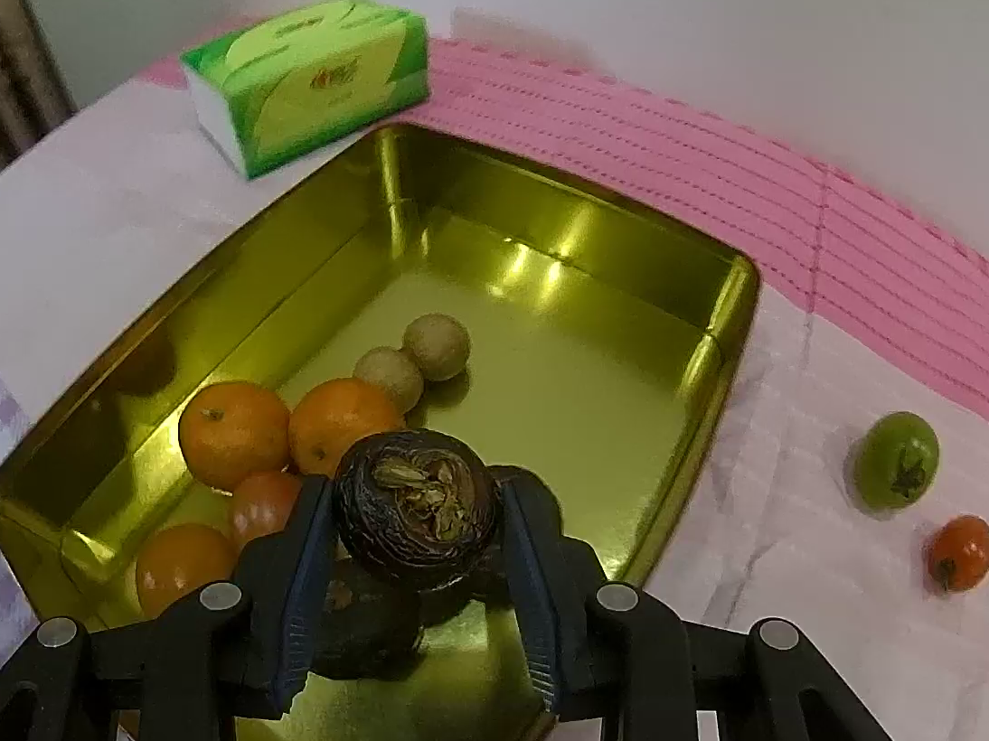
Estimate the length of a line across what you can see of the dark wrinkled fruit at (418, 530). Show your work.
Physical size ≈ 3.4 cm
Endpoints: (412, 430), (423, 590)
Apparent size = sqrt((423 - 412)^2 + (590 - 430)^2) = 160 px
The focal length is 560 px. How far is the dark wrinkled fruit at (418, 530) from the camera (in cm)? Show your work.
Distance = focal length * physical size / apparent size = 560 * 3.4 / 160 = 11.9 cm
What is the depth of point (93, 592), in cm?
16.8
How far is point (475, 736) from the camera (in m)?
0.14
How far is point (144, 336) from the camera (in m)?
0.18
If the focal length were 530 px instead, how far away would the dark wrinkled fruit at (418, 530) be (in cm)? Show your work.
Distance = focal length * physical size / apparent size = 530 * 3.4 / 160 = 11.3 cm
